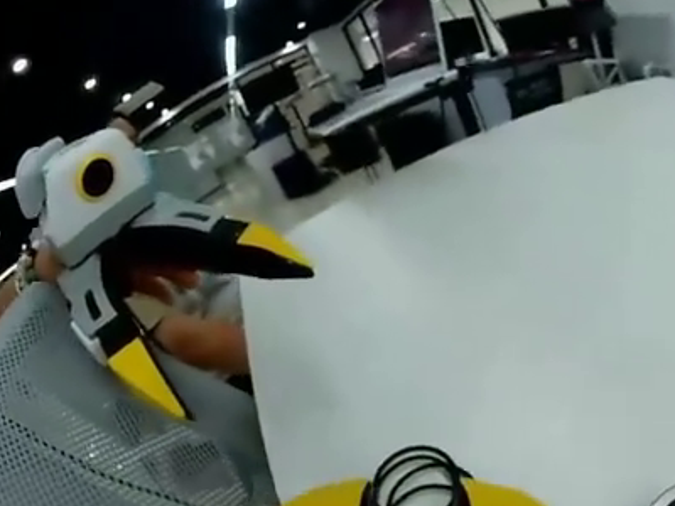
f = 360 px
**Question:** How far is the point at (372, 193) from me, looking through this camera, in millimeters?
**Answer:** Depth: 505 millimeters.

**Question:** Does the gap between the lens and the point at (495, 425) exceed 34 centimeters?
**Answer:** nope

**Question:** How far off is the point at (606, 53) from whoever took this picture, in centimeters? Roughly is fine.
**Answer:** 156 centimeters.

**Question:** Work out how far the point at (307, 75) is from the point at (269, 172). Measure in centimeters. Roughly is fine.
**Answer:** It comes to 246 centimeters.

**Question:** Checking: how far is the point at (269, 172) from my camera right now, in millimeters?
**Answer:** 3618 millimeters or so.

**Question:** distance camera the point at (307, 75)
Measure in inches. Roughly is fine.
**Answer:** Roughly 201 inches.

